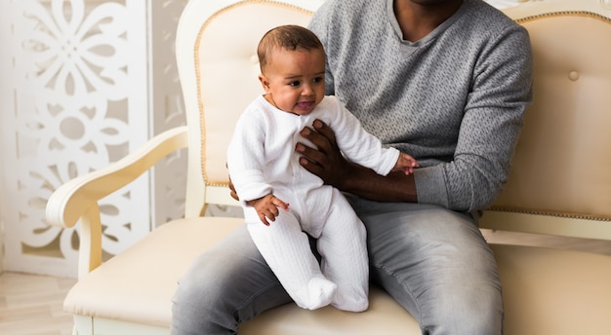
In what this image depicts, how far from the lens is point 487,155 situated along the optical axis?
1.49m

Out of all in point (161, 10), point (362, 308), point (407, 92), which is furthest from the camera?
point (161, 10)

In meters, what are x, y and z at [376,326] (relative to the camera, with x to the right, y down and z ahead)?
(0.12, 0.28, 1.29)

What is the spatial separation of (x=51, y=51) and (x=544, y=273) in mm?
1717

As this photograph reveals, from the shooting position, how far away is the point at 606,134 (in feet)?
5.40

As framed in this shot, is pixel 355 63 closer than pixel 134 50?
Yes

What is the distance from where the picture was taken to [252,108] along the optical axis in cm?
137

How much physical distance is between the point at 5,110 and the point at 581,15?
6.06 ft

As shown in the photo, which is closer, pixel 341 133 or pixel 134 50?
pixel 341 133

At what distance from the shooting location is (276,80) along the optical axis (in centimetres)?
130

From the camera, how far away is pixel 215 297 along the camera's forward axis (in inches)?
50.3

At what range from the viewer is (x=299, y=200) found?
1386 mm

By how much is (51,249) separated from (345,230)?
1647 mm

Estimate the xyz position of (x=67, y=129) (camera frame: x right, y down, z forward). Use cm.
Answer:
(-94, -15, 293)

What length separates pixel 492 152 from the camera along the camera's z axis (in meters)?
1.49

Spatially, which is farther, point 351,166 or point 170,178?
point 170,178

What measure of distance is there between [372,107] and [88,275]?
2.27 feet

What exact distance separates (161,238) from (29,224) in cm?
108

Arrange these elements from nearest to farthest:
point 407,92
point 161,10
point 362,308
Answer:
1. point 362,308
2. point 407,92
3. point 161,10

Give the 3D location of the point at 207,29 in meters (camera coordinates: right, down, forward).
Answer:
(-0.24, -0.34, 1.84)

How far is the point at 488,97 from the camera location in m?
1.51

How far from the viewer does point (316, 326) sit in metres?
1.30

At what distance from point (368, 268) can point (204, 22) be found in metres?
0.80
